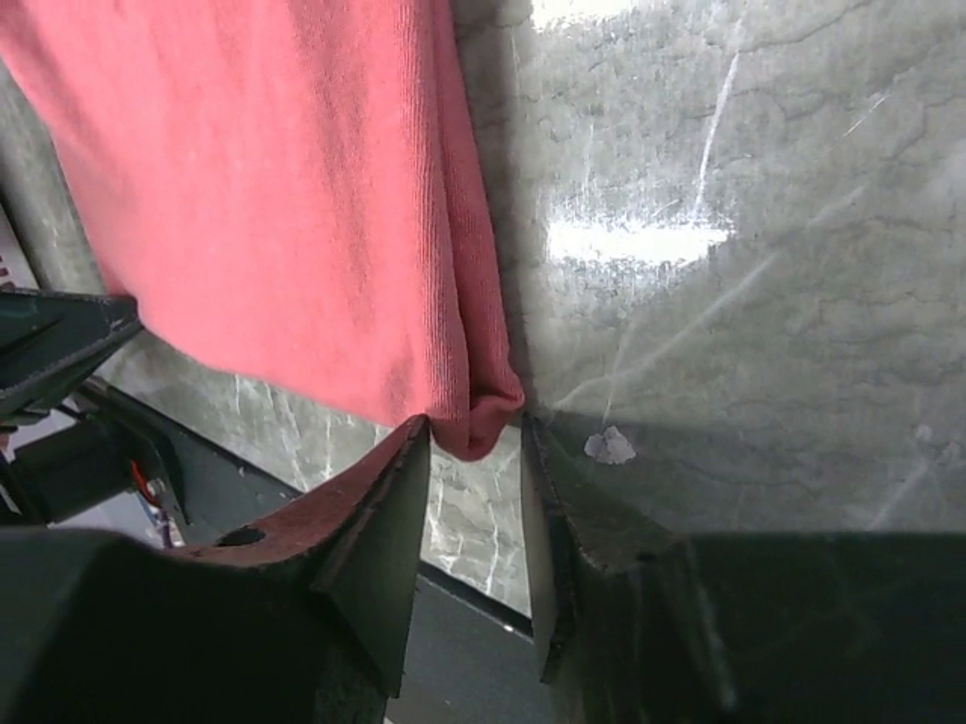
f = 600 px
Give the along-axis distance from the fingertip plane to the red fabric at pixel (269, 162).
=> About 7.4 cm
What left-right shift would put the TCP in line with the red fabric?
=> Left: 6.2 cm
